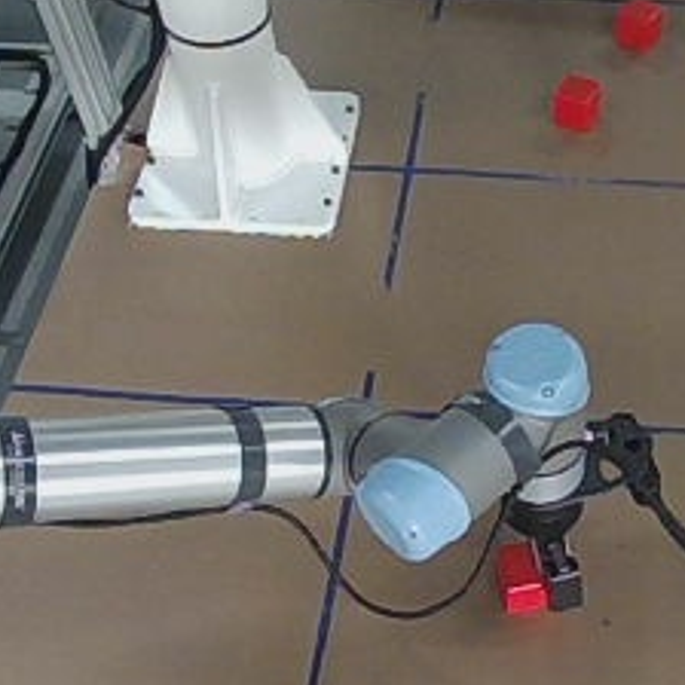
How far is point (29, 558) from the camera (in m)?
1.149
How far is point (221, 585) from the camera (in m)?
1.129
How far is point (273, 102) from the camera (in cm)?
137.1
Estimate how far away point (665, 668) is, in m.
1.080
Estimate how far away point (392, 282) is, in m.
1.368
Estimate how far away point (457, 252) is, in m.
1.397
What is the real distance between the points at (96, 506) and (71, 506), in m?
0.017
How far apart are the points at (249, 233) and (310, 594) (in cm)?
51.8
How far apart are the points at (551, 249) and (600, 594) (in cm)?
48.2
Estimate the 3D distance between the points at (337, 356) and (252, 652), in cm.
37.6
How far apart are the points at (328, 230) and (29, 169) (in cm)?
147.3
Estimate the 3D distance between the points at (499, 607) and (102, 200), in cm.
77.1
